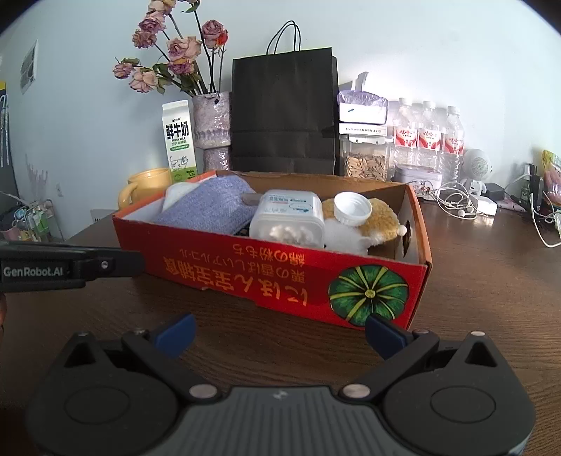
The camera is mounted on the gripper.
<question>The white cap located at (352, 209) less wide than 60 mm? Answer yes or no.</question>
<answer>yes</answer>
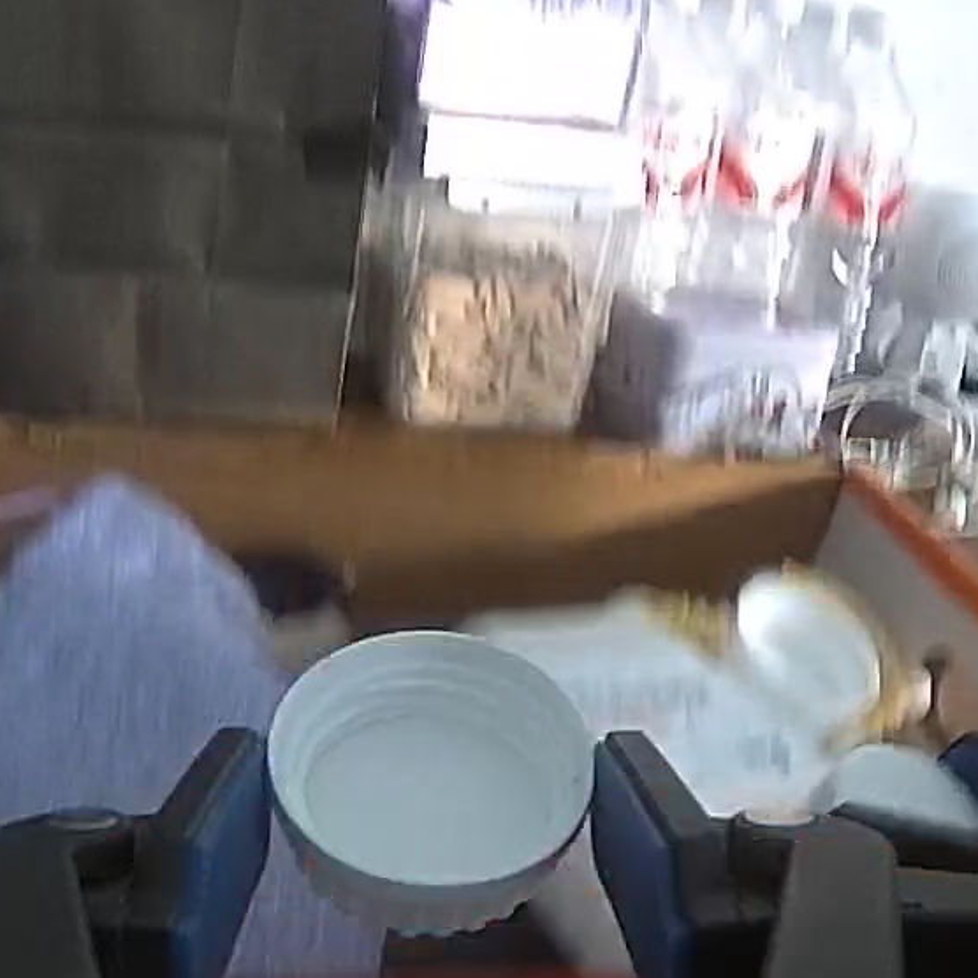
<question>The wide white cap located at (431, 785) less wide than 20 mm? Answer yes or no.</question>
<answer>no</answer>
